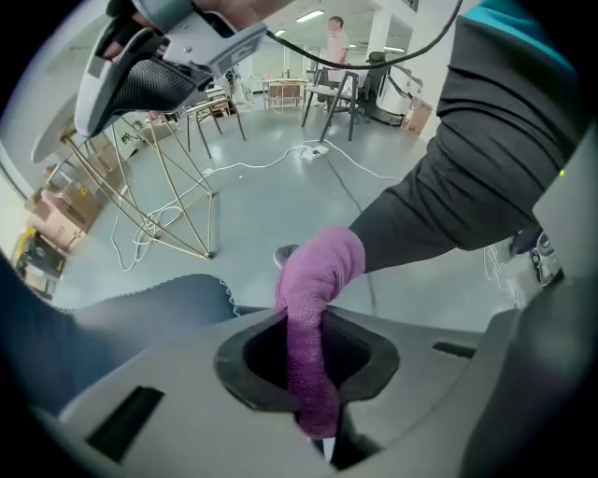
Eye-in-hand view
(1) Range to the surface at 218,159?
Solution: 94.9 cm.
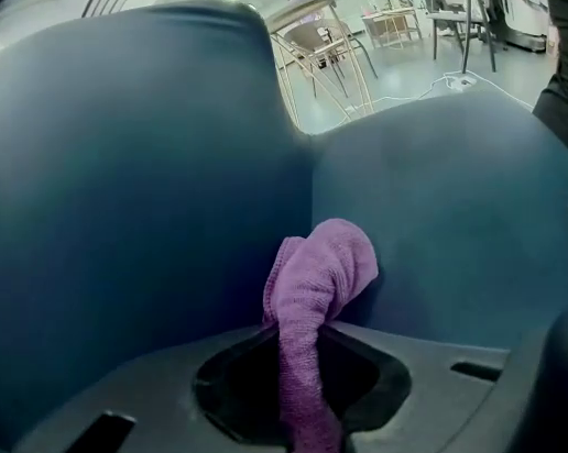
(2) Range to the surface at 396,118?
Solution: 19.4 cm.
